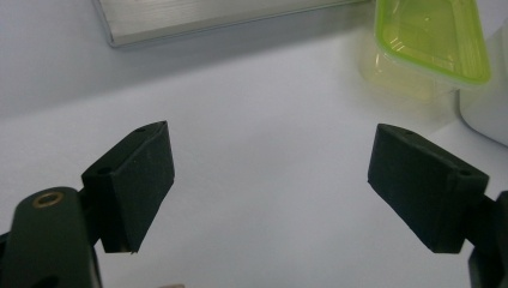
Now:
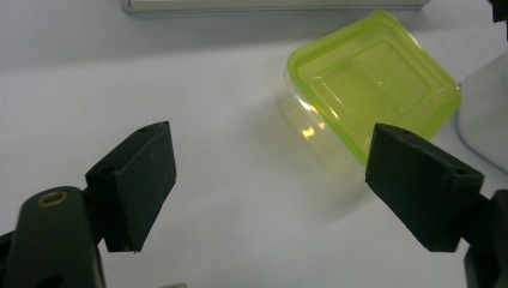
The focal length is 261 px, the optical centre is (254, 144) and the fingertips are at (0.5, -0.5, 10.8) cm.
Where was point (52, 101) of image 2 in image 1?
[52, 137]
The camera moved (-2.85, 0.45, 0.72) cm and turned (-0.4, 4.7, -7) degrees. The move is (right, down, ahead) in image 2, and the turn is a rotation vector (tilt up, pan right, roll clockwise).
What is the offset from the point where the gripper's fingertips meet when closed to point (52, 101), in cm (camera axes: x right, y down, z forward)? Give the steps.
In image 1: (52, 137)
Lens distortion: small
Without the rotation = (52, 137) rotated by (0.4, -4.7, 7) degrees = (18, 107)
Parallax in x = 18 − 52 = -34 px
Pixels from centre = 18 − 254 = -236 px
Depth = (focal length × move right − pixels from centre × move ahead) / parallax = (261 × (-2.85) − (-236) × 0.72) / (-34) = (-743.85 − (-169.92)) / (-34) = -573.93 / (-34) = 16.9 cm
Right of the camera = (x − centre x) × depth / focal length = (52 − 254) × 16.9 / 261 = -13.1 cm
Down from the camera = (y − centre y) × depth / focal length = (101 − 144) × 16.9 / 261 = -2.8 cm
Offset = (right, down, depth) − fingertips = (-13.1, -2.8, 16.9) − (0.5, -0.5, 10.8) = (-13.6, -2.3, 6.1) cm
Would the fingertips close on that exact spot? no
